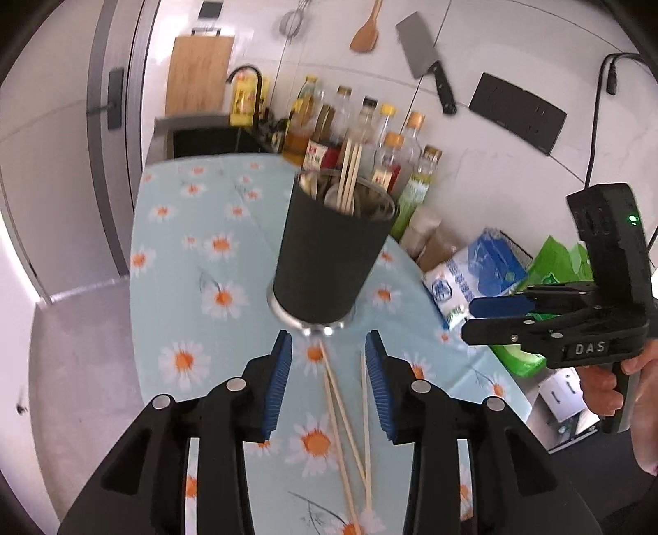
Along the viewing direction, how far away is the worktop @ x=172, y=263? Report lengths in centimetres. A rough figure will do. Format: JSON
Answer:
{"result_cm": 31}
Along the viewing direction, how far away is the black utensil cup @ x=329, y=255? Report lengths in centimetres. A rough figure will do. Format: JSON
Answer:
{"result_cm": 23}
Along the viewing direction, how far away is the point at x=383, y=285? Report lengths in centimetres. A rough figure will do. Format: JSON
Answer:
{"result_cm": 40}
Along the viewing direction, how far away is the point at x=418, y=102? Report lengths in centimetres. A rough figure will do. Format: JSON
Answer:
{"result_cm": 43}
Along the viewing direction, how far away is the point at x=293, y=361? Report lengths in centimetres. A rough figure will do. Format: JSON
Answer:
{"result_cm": 27}
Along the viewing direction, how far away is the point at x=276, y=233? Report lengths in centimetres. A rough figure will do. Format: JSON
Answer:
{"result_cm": 43}
